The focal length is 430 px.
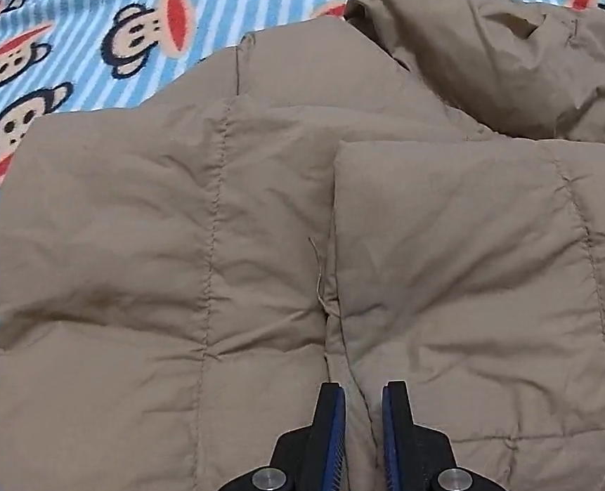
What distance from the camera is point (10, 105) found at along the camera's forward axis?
0.794 feet

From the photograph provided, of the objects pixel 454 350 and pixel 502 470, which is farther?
pixel 454 350

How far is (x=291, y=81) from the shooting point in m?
0.179

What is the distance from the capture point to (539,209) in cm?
13.9

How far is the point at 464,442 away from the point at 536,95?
0.526 ft

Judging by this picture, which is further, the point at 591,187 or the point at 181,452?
the point at 591,187

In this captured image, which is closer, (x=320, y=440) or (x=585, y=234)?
(x=320, y=440)

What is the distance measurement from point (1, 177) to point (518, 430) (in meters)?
0.289

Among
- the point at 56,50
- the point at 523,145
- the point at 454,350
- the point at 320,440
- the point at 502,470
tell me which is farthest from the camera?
the point at 56,50

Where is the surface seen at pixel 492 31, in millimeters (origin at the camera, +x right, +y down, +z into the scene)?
(88, -107, 178)

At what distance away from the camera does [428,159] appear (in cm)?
14.9

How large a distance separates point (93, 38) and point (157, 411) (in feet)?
0.898

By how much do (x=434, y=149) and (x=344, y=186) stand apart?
3.7 cm

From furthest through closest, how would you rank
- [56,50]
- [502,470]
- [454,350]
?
[56,50] > [454,350] > [502,470]

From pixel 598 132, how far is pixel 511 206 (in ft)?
0.337

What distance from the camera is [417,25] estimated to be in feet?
0.616

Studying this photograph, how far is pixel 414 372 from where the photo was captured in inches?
5.16

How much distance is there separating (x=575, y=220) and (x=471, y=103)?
81mm

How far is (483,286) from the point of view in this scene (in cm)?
13.6

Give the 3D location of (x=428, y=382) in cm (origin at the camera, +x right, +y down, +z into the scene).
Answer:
(3.9, 4.3, 12.8)

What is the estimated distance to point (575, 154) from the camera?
15.2 cm

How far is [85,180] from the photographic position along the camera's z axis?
0.507ft

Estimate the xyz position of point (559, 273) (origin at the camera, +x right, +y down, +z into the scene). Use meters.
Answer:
(0.090, 0.009, 0.133)
